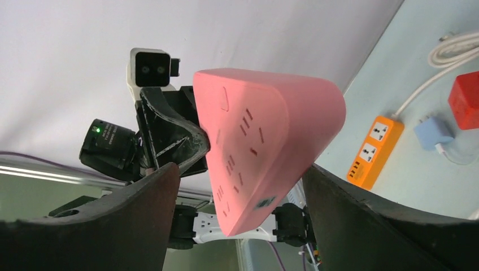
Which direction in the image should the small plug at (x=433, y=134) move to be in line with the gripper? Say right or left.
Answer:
left
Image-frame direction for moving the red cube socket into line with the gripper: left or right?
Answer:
left
